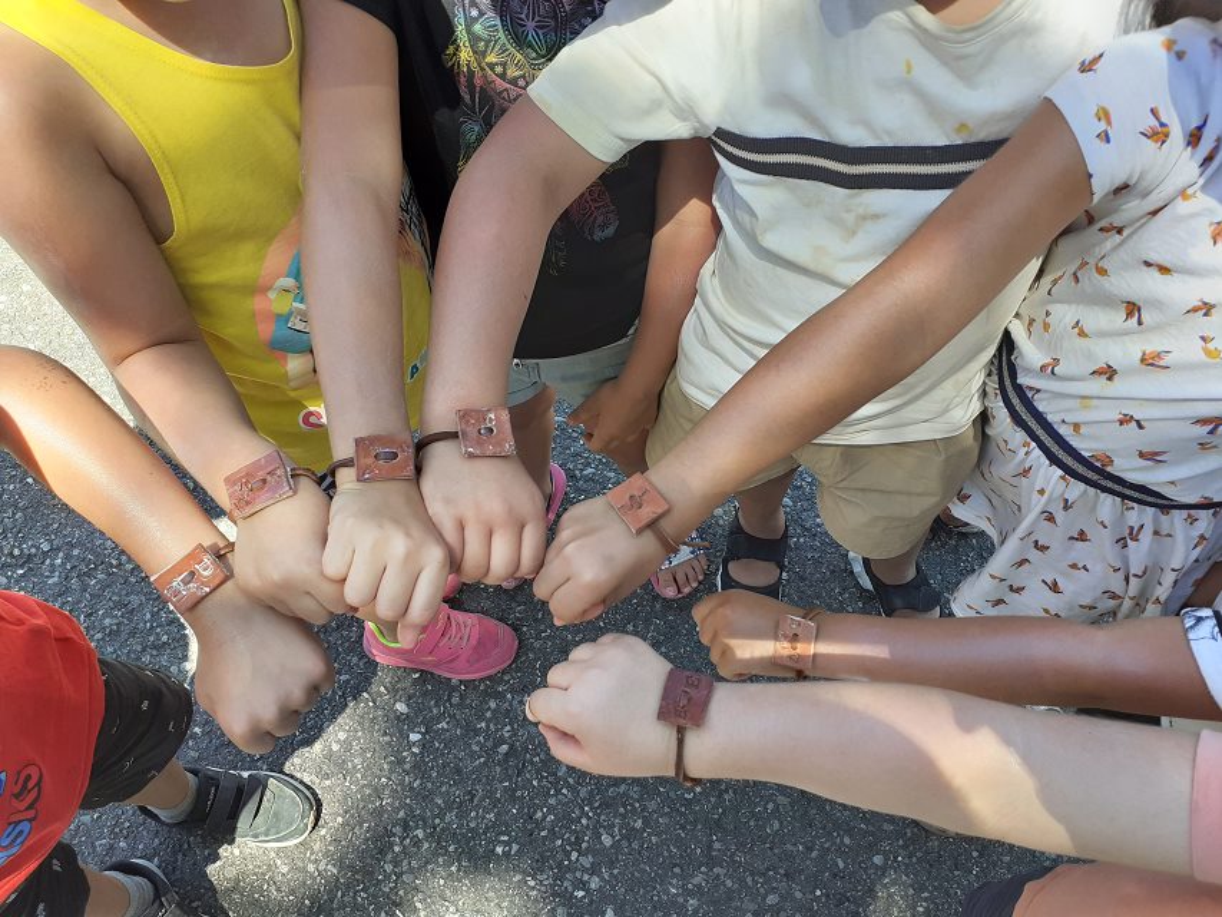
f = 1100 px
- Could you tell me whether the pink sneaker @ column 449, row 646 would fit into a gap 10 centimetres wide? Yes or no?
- yes
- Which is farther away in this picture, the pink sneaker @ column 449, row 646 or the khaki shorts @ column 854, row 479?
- The pink sneaker is the farther one.
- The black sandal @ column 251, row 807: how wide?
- Approximately 6.8 centimetres.
